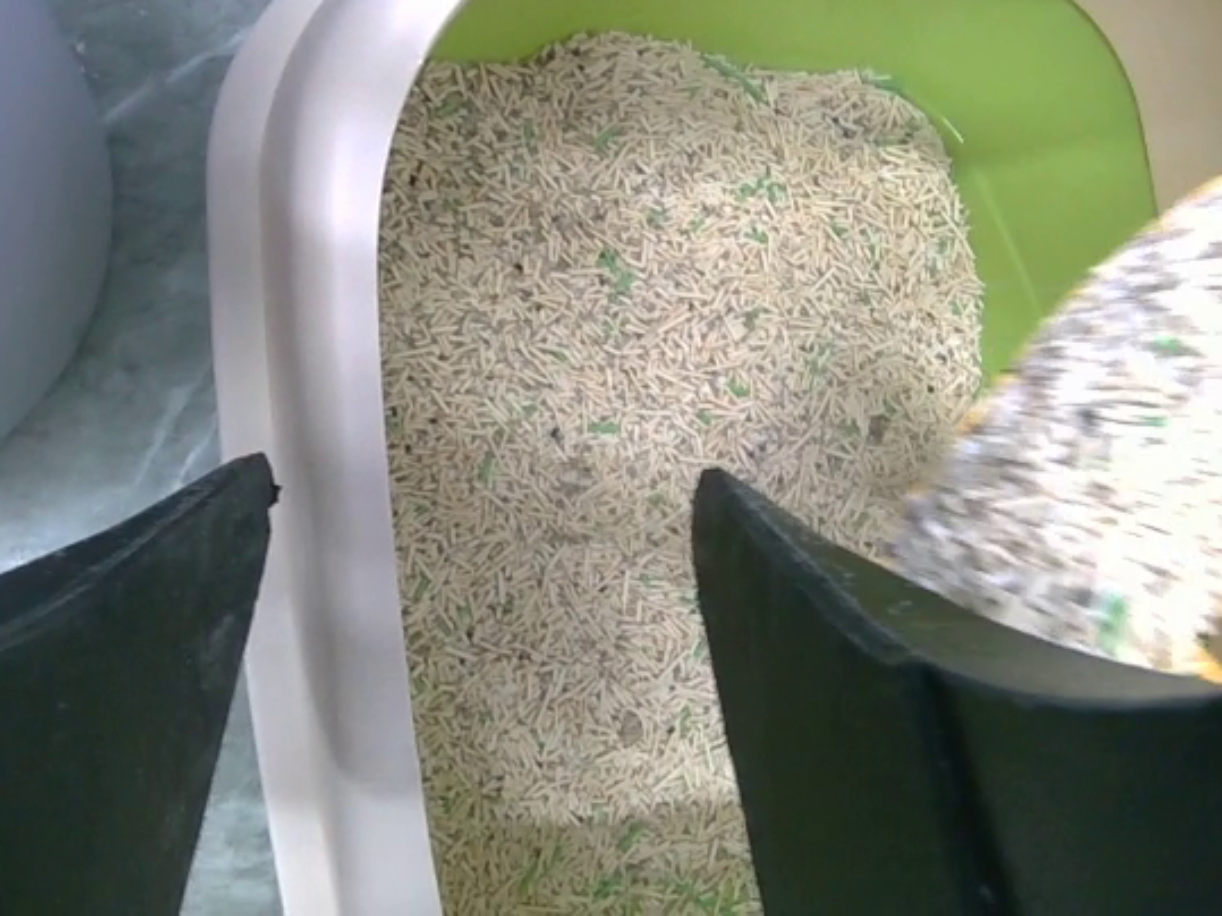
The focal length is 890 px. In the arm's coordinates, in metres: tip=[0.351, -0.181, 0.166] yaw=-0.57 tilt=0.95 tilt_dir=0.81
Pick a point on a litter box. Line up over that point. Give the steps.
Litter box: pixel (1050, 7)
Spot straight below the gripper: (385, 448)
Gap right in the picture ≈ 0.168 m
Gap up in the picture ≈ 0.125 m
Picture right, in the arm's axes = (cos(yaw), sin(yaw)) = (cos(-0.57), sin(-0.57)) = (0.842, -0.540)
Picture up, in the arm's axes = (-sin(yaw), cos(yaw)) = (0.540, 0.842)
Move = gap right × picture right + gap up × picture up = 0.168 × (0.842, -0.540) + 0.125 × (0.540, 0.842) = (0.209, 0.015) m
New position = tip + move = (0.351, -0.181) + (0.209, 0.015) = (0.560, -0.166) m
Length of the move = √(0.209² + 0.015²) = 0.210 m
Lined up before the move (within 0.02 m)? 0.210 ≥ 0.02, so no
